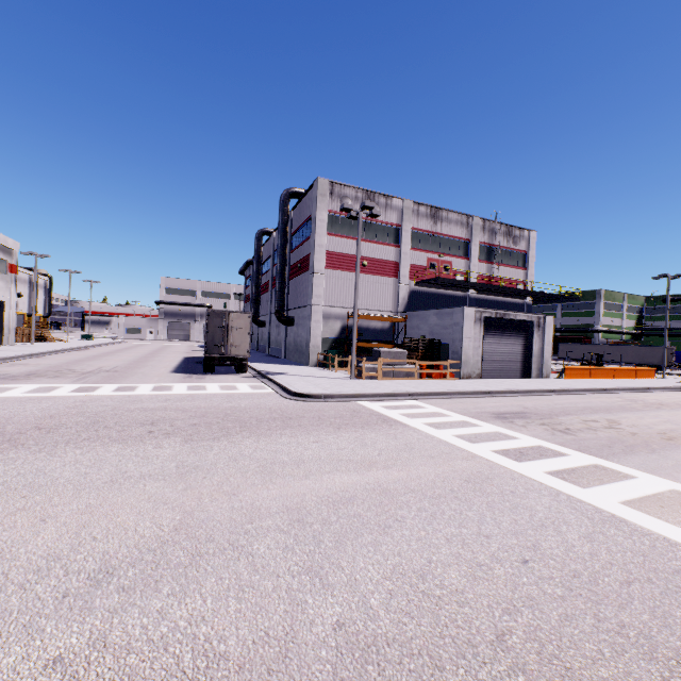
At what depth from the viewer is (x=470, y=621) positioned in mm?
3236

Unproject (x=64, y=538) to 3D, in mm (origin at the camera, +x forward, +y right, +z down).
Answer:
(4188, -3396, 2441)

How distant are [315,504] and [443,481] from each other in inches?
103

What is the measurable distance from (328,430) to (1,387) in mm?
13693

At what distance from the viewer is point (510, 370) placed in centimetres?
2527

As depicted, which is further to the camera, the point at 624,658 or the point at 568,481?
the point at 568,481

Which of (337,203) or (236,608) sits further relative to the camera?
(337,203)

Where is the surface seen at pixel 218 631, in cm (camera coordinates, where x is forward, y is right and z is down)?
(300, -107, 256)

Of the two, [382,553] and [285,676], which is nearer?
[285,676]

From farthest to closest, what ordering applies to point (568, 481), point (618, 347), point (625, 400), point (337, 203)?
1. point (618, 347)
2. point (337, 203)
3. point (625, 400)
4. point (568, 481)

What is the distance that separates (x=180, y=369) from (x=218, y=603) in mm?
21675

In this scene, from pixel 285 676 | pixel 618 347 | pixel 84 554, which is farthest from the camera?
pixel 618 347

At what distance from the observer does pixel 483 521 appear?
5082 mm

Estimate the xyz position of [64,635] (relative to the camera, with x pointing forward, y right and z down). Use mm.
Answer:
(2885, -2339, 2502)

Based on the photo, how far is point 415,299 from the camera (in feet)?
102

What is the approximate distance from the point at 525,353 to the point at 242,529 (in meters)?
26.3

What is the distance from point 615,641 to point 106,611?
15.3ft

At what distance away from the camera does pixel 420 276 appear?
2986 centimetres

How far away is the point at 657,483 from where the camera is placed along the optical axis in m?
6.92

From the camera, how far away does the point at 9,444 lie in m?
7.34

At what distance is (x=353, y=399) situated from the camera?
567 inches

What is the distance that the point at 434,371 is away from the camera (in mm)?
21875

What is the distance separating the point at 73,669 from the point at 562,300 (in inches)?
1709
